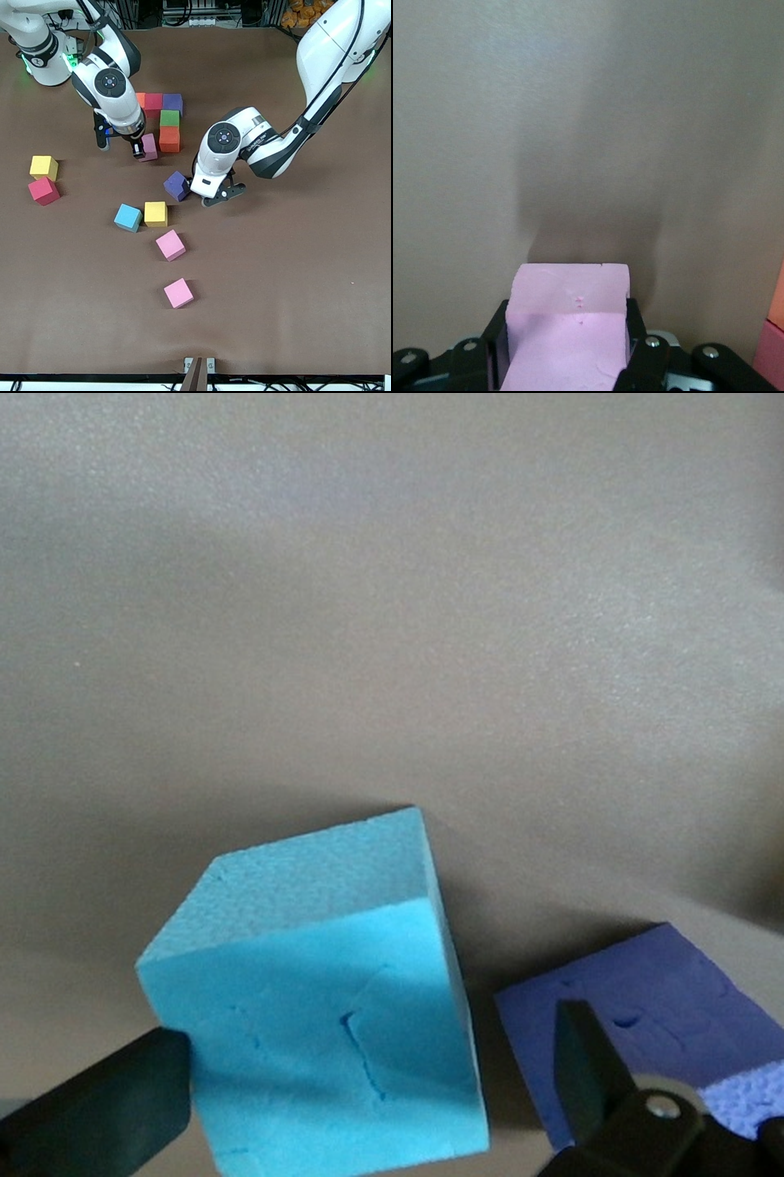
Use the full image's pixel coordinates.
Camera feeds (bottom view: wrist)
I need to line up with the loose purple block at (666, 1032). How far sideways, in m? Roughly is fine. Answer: Right 0.07 metres
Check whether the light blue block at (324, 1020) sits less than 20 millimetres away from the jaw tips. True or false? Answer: False
